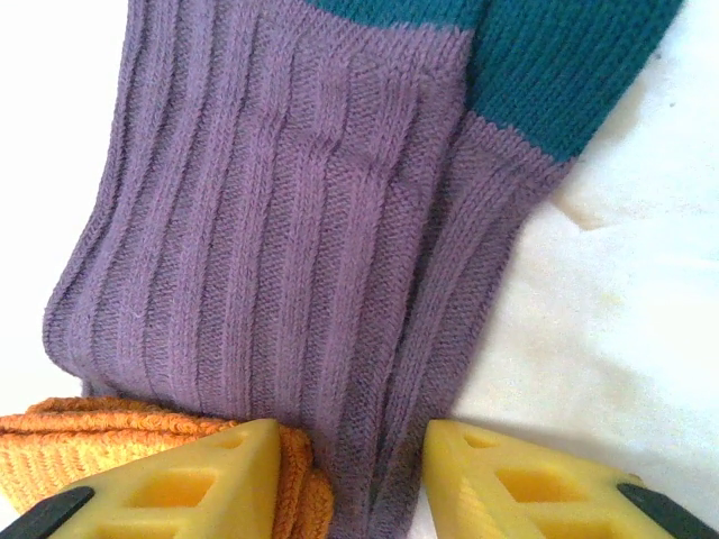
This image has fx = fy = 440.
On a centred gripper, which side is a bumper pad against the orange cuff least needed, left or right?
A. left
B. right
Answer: B.
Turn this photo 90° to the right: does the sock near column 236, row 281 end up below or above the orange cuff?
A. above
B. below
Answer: B.
